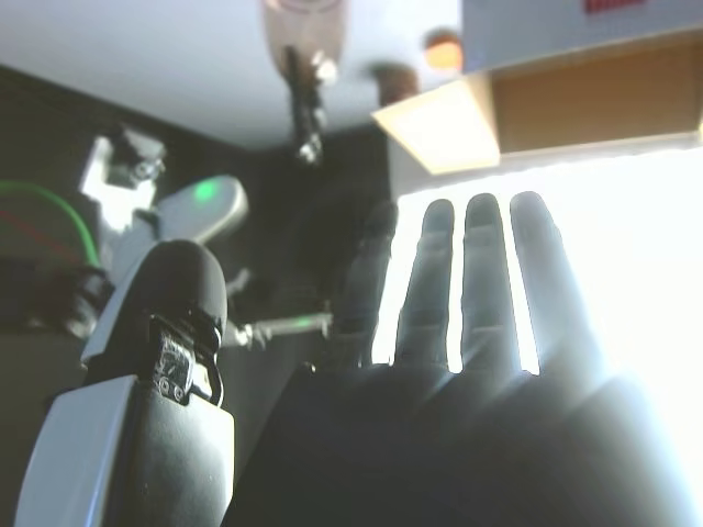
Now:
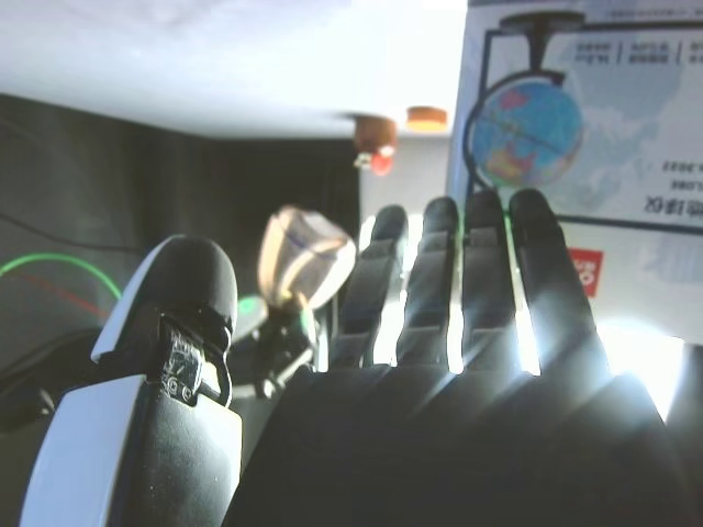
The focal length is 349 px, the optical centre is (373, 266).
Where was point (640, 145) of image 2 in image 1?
out of view
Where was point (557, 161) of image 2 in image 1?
out of view
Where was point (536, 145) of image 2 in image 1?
out of view
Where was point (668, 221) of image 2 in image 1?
out of view
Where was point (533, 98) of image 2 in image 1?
out of view
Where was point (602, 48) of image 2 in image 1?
out of view
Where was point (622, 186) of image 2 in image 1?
out of view
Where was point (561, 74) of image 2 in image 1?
out of view
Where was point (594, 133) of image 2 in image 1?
out of view
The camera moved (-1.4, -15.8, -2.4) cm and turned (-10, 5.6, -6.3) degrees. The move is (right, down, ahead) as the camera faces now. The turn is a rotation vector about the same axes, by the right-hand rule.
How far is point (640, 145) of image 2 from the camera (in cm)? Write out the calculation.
Same point in image 1: out of view, so can't triangulate
Depth by eye ≈ 17.5 cm
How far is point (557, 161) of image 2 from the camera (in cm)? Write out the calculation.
Same point in image 1: out of view, so can't triangulate
Depth by eye ≈ 19.1 cm
